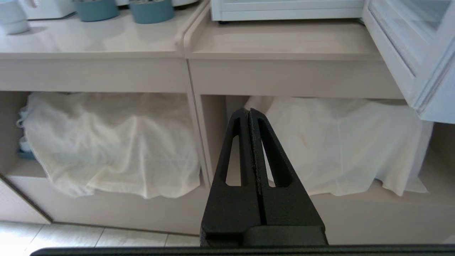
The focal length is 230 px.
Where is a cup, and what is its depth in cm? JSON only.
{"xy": [150, 11], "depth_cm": 61.4}
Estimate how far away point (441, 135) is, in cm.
85.5
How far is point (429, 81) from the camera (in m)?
0.228
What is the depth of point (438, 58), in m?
0.218
